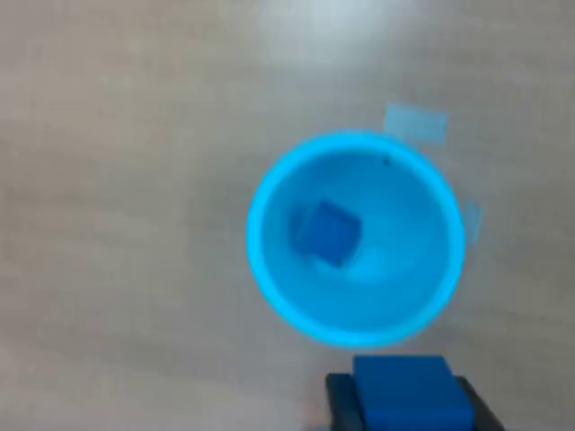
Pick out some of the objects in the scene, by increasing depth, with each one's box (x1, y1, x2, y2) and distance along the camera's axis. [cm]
1. blue bowl: [246, 131, 465, 347]; 29.8 cm
2. light blue tape: [384, 102, 448, 145]; 30.6 cm
3. light blue tape: [462, 199, 483, 245]; 31.0 cm

